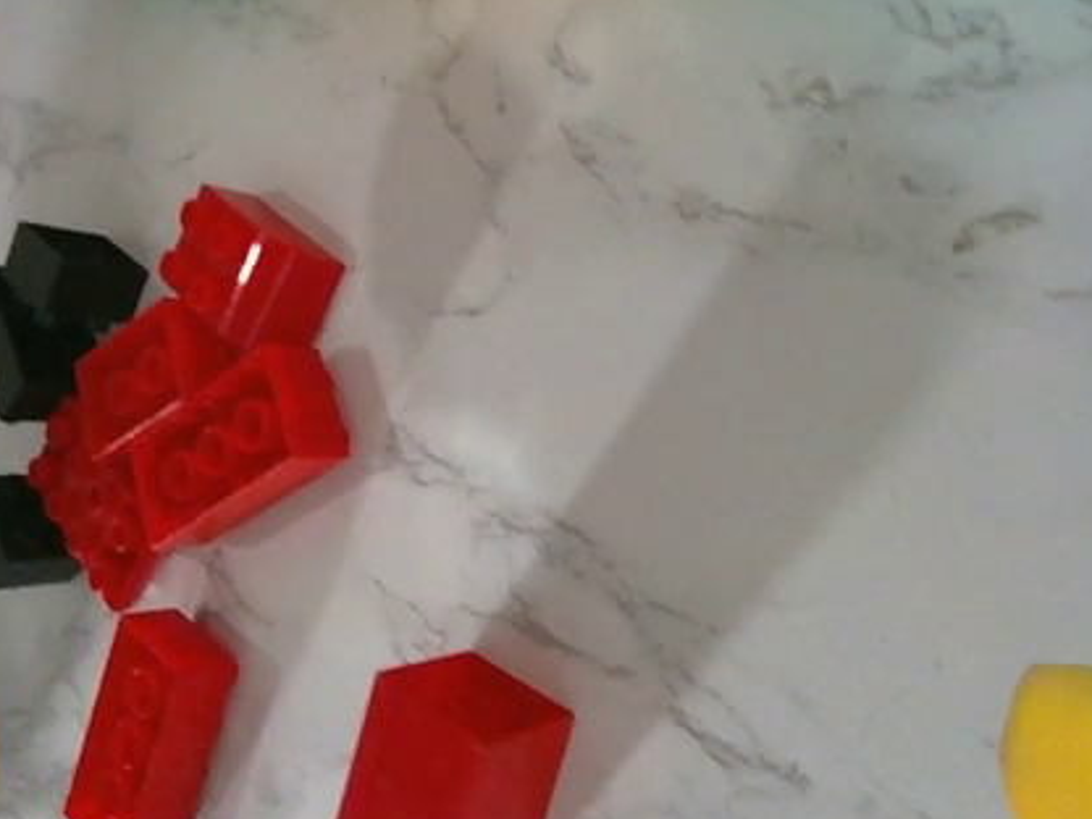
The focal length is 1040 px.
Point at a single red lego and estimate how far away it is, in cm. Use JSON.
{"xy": [452, 783], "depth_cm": 20.0}
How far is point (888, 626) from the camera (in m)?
0.183
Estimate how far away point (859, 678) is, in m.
0.186
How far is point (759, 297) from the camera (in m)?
0.205
